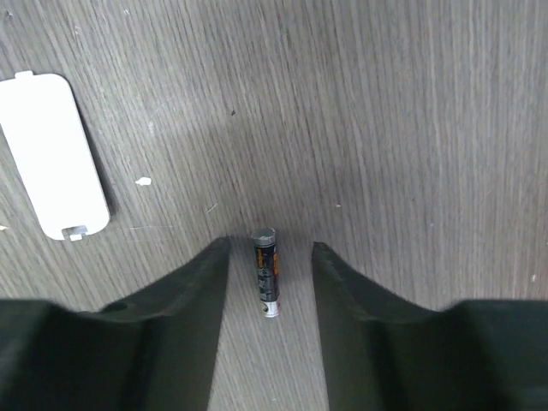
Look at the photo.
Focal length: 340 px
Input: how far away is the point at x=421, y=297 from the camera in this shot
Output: 17.5 centimeters
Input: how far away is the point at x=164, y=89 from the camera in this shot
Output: 12.5 centimeters
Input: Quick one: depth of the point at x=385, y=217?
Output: 15.6 centimeters
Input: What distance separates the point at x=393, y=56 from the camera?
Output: 13.1 centimeters
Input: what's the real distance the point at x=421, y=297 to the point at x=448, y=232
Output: 3.8 centimeters
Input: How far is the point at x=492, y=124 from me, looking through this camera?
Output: 14.6 centimeters
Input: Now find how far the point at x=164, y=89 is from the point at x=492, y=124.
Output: 13.9 centimeters
